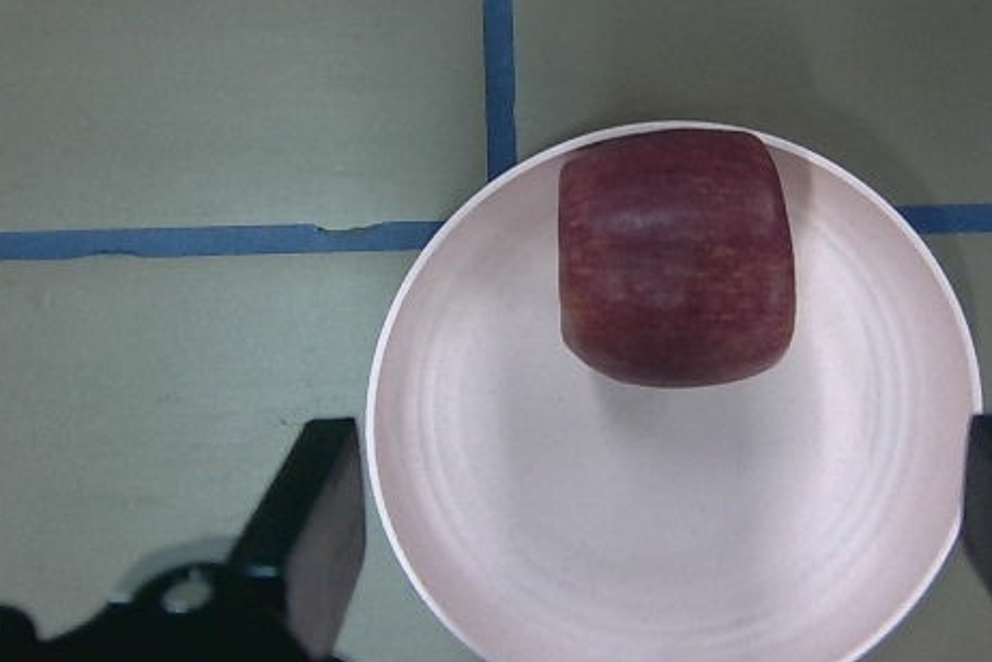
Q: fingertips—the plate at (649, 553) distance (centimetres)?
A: Something like 21.0 centimetres.
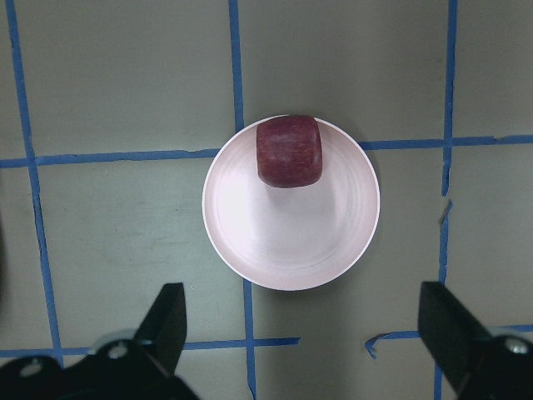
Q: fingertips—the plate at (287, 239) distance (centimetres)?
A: Something like 30.1 centimetres.
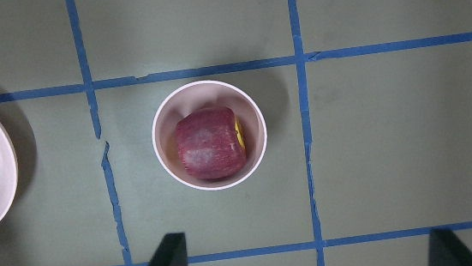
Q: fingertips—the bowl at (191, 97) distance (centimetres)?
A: Something like 32.2 centimetres.
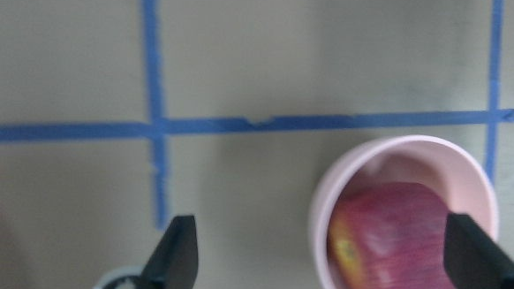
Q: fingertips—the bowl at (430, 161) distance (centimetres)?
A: Something like 14.9 centimetres.
